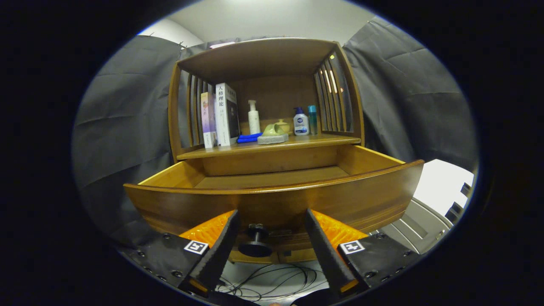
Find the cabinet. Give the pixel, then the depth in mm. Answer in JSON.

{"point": [263, 55], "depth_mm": 370}

